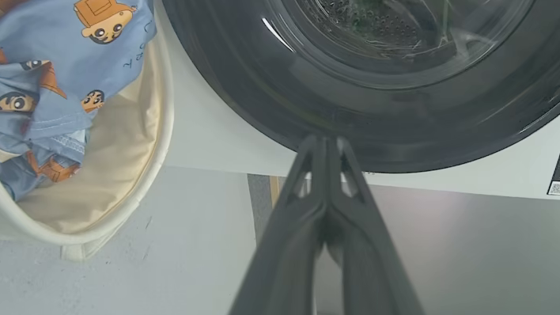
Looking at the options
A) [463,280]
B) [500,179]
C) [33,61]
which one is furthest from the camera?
[463,280]

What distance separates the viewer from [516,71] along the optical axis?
1.196 feet

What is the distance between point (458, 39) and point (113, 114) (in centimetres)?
42.6

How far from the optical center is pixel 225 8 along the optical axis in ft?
1.390

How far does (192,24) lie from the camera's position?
0.430 m

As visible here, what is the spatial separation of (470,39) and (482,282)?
5.452ft

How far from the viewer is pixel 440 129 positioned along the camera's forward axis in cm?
41.1

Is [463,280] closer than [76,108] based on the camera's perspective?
No

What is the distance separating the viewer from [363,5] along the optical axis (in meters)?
0.427

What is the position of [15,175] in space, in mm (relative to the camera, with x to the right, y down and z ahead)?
(-239, 15, 390)

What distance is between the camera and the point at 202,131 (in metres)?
0.570

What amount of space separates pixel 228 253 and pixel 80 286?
0.656 m

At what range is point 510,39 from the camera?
36.9 centimetres

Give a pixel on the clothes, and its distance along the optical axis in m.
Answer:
[38, 36], 0.335 m

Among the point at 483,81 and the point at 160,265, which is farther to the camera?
the point at 160,265

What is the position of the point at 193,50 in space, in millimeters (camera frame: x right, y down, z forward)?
(-97, -121, 444)

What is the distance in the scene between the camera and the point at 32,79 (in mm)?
340

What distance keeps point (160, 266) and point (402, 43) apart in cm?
80.1
